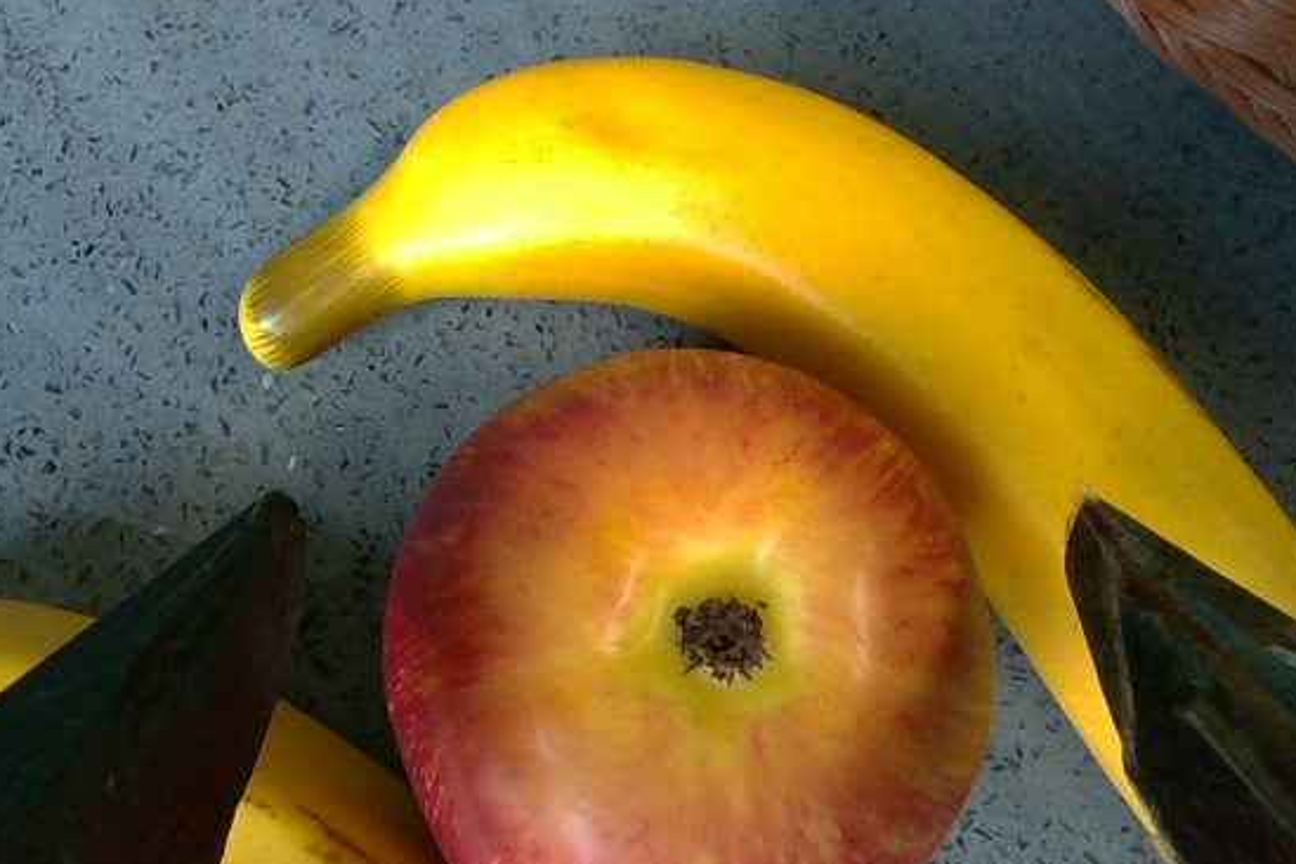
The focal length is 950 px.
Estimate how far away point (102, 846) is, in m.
0.067
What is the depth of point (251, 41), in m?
0.195
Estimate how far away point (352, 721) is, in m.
0.150
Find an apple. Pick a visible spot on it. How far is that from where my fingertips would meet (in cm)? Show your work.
Where the fingertips would meet: pixel (674, 527), depth ≈ 10.2 cm
Apple: pixel (690, 650), depth ≈ 9.2 cm
Forward = object depth - fingertip depth = 9.2 - 10.2 = -1.0 cm
Right of the fingertips ≈ 0.1 cm
Down from the fingertips ≈ 1.0 cm
Straight-line distance = sqrt(forward^2 + right^2 + down^2) = sqrt((-1.0)^2 + 0.1^2 + 1.0^2) = 1.4 cm
